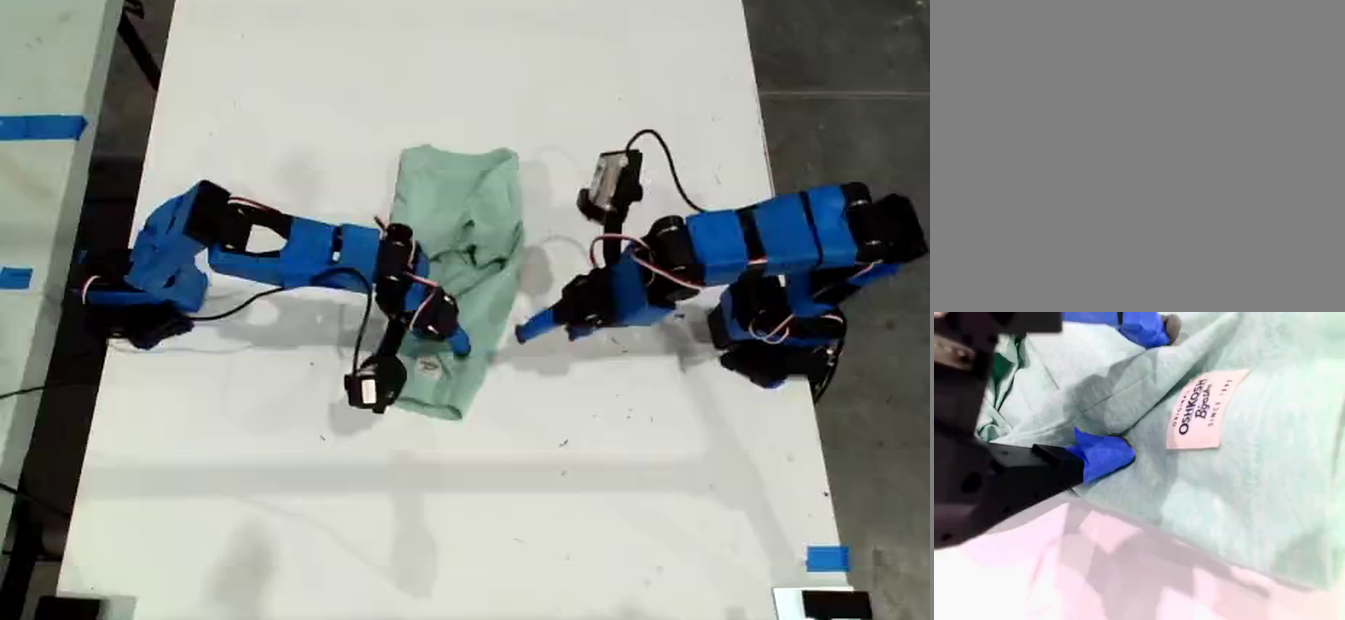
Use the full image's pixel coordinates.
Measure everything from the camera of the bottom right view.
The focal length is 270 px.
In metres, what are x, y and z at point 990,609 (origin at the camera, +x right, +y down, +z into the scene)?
(-0.096, 0.096, 0.166)

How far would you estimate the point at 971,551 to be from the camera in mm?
191

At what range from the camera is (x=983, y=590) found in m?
0.174

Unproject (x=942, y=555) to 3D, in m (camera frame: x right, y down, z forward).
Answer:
(-0.156, 0.077, 0.210)

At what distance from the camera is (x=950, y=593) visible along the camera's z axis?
19.2 centimetres

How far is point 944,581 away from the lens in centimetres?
20.0

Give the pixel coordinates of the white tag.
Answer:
(1203,409)

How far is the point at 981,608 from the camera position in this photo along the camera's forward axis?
0.560ft

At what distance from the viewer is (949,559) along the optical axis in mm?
203

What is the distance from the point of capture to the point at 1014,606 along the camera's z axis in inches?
6.15

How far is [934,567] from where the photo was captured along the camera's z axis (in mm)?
211
